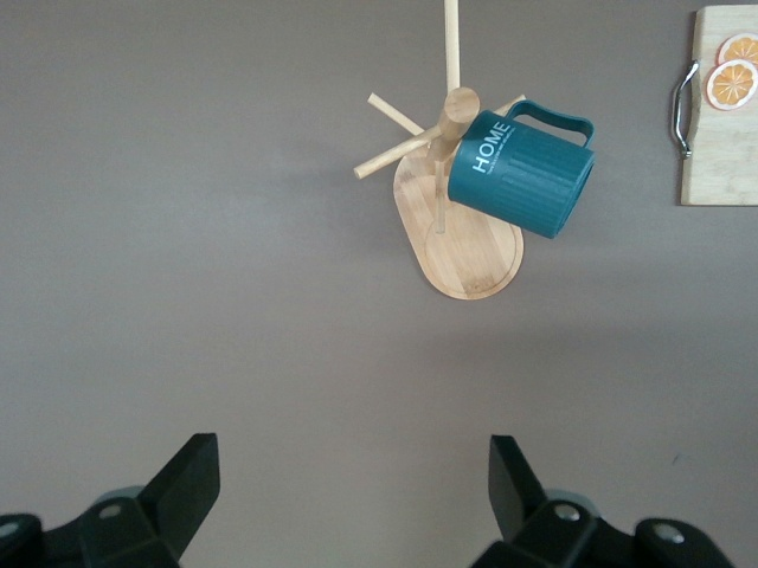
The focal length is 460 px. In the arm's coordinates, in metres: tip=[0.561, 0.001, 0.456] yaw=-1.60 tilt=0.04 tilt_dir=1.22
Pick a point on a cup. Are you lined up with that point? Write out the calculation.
Cup: at (519, 174)
Spot straight below the gripper: (387, 308)
Gap right in the image ≈ 0.111 m
Gap up in the image ≈ 0.133 m
Image right, in the arm's axes = (cos(yaw), sin(yaw)) = (cos(-1.60), sin(-1.60)) = (-0.029, -1.000)
Image up, in the arm's axes = (-sin(yaw), cos(yaw)) = (1.000, -0.029)
Move = gap right * image right + gap up * image up = 0.111 * (-0.029, -1.000) + 0.133 * (1.000, -0.029) = (0.130, -0.115) m
New position = tip + move = (0.561, 0.001) + (0.130, -0.115) = (0.691, -0.114) m
Length of the move = sqrt(0.130^2 + (-0.115)^2) = 0.174 m
Lined up (within 0.02 m)? 0.174 >= 0.02, so no
